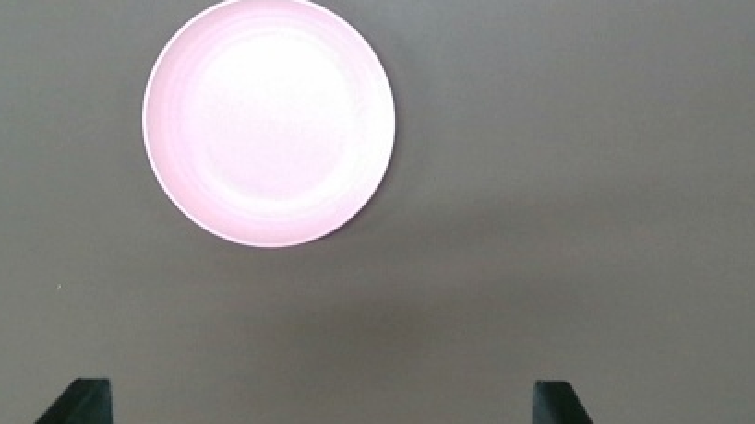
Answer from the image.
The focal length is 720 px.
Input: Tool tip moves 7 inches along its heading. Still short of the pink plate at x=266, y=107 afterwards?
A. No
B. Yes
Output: B
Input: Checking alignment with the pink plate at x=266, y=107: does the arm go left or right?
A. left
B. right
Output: A
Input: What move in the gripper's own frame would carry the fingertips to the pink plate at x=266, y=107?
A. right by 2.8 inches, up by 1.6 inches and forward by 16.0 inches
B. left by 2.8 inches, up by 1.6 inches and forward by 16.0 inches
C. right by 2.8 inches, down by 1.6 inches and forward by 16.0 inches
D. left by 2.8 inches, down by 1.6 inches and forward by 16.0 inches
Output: B
